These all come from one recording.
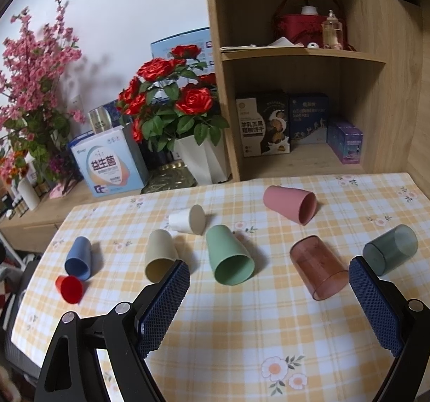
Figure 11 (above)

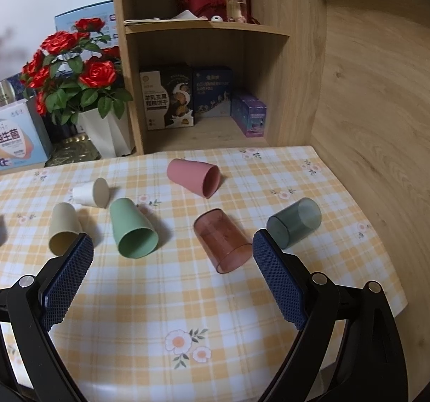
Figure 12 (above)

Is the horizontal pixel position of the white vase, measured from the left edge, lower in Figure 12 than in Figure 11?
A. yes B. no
A
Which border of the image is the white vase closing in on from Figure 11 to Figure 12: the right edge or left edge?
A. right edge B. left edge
B
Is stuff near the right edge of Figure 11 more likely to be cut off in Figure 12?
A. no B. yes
A
